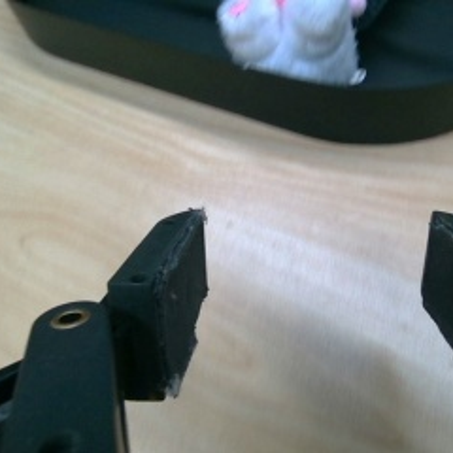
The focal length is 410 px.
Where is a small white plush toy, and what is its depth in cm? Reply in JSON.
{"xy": [289, 36], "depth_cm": 15.0}
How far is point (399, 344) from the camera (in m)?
0.127
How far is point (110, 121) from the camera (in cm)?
19.3
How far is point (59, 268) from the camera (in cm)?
15.1
